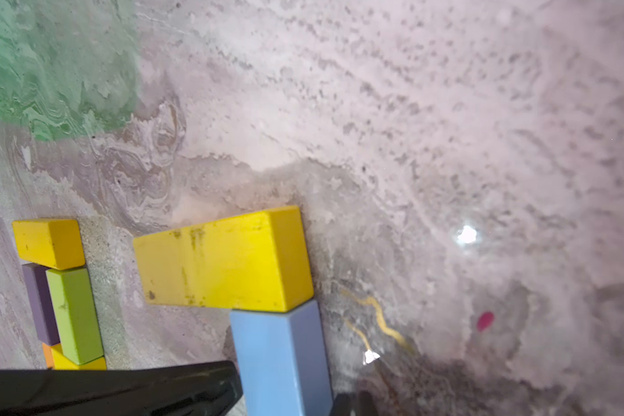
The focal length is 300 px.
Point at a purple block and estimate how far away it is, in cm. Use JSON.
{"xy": [33, 270], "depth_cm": 23.3}
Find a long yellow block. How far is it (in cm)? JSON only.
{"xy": [57, 357], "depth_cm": 23.5}
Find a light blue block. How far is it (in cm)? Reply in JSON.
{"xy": [279, 340], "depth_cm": 9.2}
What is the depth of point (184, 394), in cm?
10.9
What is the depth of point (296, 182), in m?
0.098
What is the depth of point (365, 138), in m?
0.082
